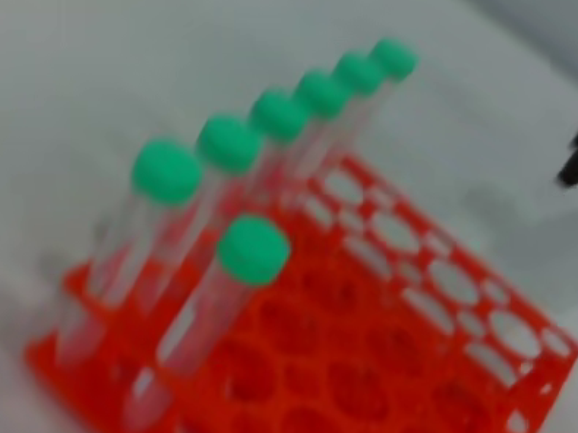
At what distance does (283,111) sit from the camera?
335 mm

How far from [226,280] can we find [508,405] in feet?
0.57

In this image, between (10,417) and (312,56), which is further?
(312,56)

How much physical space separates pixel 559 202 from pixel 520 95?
0.14 meters

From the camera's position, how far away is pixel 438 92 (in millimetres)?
711

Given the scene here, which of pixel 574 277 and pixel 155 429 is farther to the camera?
pixel 574 277

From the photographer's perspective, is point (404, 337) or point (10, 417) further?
point (404, 337)

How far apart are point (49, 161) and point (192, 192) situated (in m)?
0.17

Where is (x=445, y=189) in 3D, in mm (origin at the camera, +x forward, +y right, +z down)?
(610, 104, -18)

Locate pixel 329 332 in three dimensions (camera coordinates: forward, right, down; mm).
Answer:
(361, 17, 47)

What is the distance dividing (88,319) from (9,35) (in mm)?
232

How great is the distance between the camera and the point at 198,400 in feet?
0.99

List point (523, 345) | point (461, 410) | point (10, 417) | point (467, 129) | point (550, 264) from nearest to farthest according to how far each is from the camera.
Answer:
point (10, 417) < point (461, 410) < point (523, 345) < point (550, 264) < point (467, 129)

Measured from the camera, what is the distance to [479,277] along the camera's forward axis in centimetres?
44.4

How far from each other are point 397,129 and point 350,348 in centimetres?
30.3

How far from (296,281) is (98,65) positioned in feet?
0.68

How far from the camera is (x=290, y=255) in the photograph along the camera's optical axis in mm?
386

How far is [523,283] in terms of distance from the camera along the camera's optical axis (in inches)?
22.67

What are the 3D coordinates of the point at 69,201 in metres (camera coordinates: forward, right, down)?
(0.420, -0.105, -0.008)

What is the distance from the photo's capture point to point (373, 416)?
344 millimetres

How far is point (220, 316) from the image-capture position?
289 mm

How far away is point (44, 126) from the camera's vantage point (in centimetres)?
44.8

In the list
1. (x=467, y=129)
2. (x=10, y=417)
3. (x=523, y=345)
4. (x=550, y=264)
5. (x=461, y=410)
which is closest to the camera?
(x=10, y=417)
